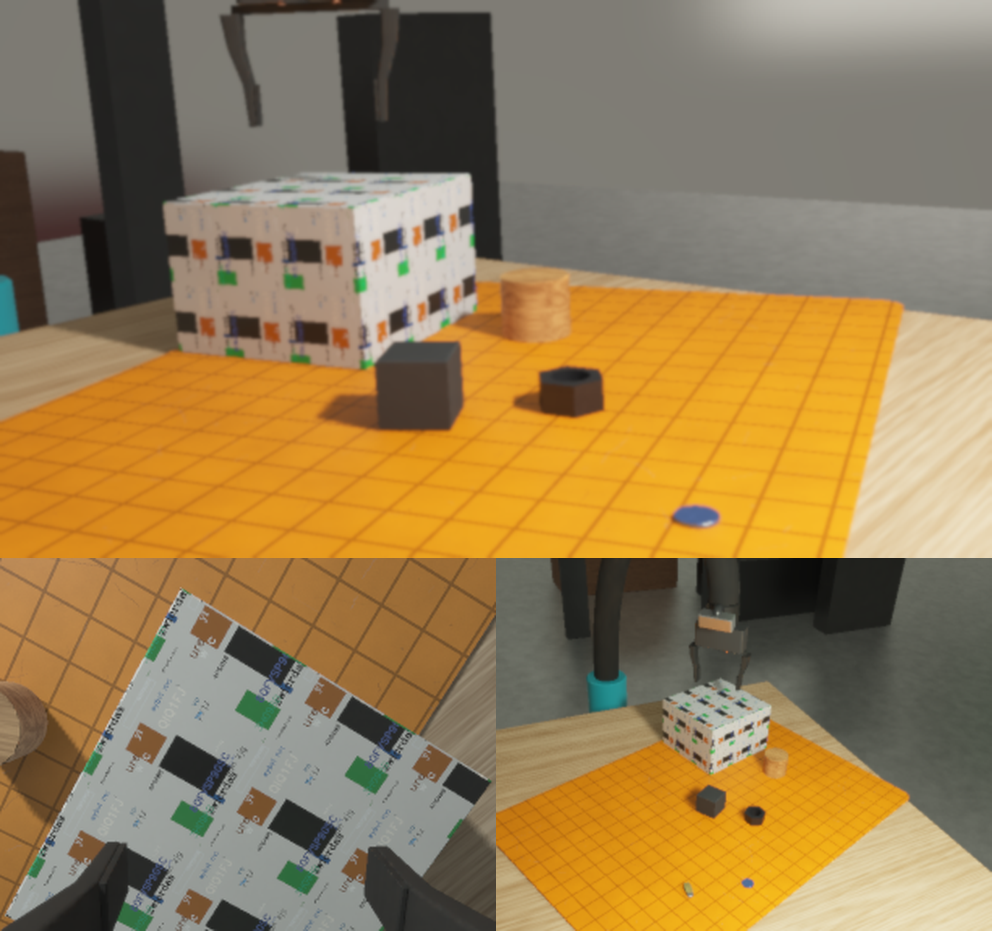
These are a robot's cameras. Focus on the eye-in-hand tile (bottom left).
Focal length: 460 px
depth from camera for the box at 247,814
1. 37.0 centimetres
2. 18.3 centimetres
2
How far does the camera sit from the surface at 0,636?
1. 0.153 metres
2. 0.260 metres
2
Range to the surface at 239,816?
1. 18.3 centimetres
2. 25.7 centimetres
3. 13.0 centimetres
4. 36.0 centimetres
1
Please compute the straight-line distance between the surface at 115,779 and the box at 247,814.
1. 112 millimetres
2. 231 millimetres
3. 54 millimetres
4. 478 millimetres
3
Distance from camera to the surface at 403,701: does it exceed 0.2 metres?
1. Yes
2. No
1
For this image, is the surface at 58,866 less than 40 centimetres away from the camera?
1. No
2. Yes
2
